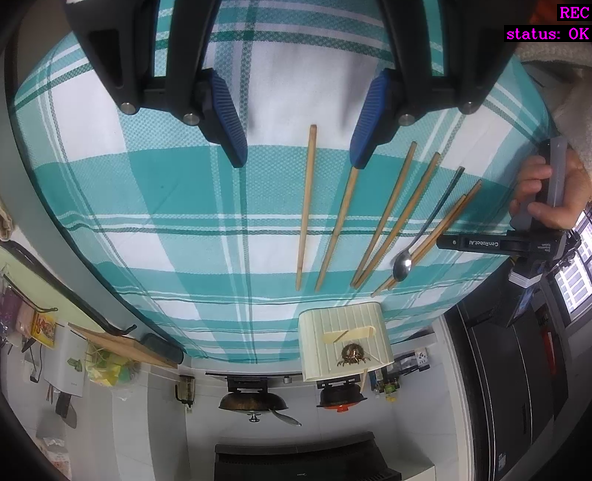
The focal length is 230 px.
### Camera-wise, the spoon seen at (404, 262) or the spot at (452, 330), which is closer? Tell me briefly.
The spoon seen at (404, 262), it seems.

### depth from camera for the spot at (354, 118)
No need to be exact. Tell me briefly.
Depth: 144 mm.

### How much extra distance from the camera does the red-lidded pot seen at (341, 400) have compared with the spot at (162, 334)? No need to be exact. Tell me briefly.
Around 307 mm, I think.

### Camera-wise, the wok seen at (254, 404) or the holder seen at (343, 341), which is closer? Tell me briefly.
The holder is closest.

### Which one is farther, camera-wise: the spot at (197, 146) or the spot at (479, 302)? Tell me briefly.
I think the spot at (479, 302).

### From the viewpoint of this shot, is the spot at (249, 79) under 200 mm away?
Yep.

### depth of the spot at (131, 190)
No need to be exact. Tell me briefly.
163 mm from the camera.

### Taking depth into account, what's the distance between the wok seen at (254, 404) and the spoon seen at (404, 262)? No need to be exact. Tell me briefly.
It comes to 876 mm.

